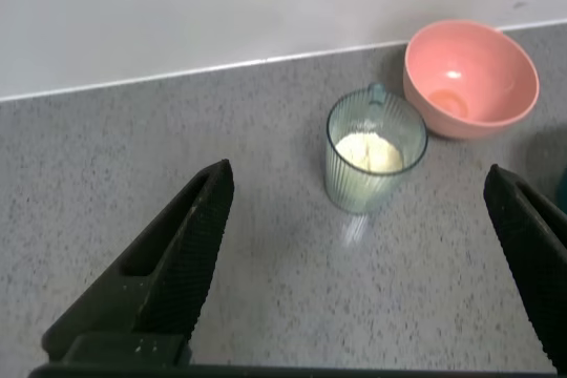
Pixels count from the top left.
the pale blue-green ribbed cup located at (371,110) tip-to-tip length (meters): 0.115
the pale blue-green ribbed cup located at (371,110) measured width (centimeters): 8.1
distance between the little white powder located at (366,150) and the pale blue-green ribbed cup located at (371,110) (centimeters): 3.8
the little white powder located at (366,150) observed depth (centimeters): 32.0
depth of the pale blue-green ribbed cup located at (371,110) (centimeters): 30.2
